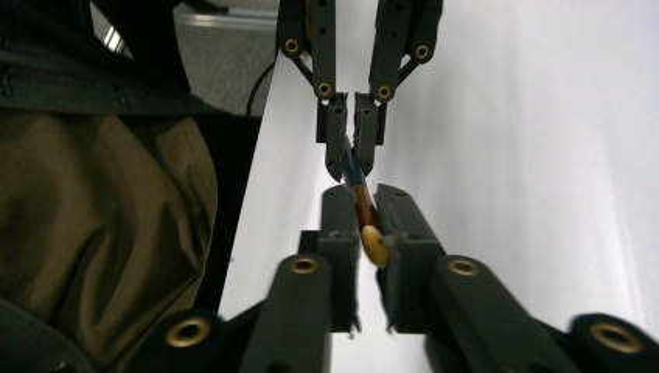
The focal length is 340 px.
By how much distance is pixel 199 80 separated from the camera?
3.892ft

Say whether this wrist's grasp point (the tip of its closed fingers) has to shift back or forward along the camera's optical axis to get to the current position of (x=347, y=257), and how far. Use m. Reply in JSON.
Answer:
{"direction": "back", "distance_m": 0.032}

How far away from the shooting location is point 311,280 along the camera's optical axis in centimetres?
7.0

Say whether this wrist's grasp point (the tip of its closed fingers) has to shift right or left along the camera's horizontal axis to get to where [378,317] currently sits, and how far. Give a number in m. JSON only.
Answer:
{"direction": "right", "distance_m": 0.025}

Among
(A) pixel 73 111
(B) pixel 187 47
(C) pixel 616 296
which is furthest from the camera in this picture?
(B) pixel 187 47

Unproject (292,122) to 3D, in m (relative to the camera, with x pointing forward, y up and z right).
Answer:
(0.295, 0.057, -0.032)

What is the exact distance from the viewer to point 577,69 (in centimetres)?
29.9

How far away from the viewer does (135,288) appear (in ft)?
1.035

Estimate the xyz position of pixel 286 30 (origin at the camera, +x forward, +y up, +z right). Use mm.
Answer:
(140, 65, -18)

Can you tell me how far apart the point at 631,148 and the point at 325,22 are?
0.277 meters

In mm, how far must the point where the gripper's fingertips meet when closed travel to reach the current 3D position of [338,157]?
58

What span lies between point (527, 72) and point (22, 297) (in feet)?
1.529

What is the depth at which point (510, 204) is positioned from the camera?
25.6cm

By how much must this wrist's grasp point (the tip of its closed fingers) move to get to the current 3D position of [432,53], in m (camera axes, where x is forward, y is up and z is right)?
(0.039, 0.066, 0.038)

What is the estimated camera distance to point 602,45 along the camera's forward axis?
0.307 metres

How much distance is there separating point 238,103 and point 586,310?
1097 millimetres

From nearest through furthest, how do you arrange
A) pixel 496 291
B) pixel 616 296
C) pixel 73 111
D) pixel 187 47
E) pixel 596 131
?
pixel 496 291 → pixel 616 296 → pixel 596 131 → pixel 73 111 → pixel 187 47

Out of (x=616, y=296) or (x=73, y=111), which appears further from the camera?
(x=73, y=111)

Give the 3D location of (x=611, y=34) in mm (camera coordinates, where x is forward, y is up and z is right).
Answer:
(311, 141, 261)

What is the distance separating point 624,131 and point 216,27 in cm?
132.6

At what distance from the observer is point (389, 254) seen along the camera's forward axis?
8.5cm

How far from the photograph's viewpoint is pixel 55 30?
0.296m

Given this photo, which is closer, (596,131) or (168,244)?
(596,131)

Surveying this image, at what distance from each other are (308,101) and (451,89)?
12.7 cm

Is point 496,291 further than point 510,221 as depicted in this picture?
No

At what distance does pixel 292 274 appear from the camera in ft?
0.234

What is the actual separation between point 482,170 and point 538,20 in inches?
6.87
